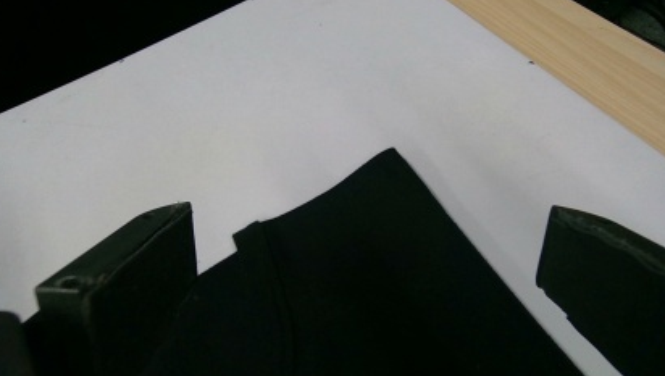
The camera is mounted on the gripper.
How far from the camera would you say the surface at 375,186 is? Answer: The camera is 7.9 in from the surface at 375,186.
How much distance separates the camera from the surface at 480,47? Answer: Close to 9.9 in.
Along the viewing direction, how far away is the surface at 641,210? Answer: It's about 7.1 in away.
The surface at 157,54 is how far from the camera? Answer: About 11.8 in from the camera.
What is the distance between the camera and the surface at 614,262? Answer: The surface at 614,262 sits about 2.8 in away.
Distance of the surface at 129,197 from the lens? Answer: The surface at 129,197 sits about 9.0 in away.
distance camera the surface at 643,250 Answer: I'd estimate 2.6 in.
